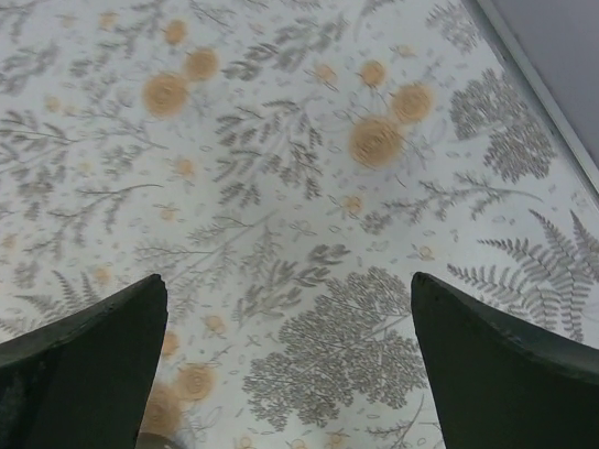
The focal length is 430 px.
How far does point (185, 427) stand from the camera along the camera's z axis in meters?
0.343

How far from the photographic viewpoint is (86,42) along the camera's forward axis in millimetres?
383

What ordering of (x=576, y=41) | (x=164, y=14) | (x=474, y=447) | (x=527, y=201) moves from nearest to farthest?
(x=474, y=447) → (x=576, y=41) → (x=527, y=201) → (x=164, y=14)

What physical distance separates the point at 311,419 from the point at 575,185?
265 mm

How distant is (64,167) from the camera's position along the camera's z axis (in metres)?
0.376

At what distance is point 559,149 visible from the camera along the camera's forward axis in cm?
32.3

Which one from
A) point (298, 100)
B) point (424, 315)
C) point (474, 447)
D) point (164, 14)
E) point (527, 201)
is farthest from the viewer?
point (164, 14)

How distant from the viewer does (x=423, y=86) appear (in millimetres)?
339

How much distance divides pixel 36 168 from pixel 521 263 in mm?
412

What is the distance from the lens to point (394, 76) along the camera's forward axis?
1.125 feet

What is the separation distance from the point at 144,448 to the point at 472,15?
432 mm

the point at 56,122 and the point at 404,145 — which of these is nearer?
the point at 404,145

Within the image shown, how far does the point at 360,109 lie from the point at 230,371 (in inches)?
9.19

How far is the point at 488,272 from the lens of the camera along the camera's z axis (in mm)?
322

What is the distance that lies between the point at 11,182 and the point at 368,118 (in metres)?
0.321

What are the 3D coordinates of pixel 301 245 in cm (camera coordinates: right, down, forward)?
(0.1, 1.7, 34.2)

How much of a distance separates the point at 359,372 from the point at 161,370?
161 millimetres

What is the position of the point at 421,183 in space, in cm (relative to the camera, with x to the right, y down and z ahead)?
(9.3, -3.2, 33.4)

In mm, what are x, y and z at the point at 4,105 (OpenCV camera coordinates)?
(-271, -110, 390)

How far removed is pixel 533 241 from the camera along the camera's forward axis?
320 millimetres

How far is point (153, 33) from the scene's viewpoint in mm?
375

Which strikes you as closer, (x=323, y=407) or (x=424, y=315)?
(x=424, y=315)

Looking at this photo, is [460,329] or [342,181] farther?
[342,181]
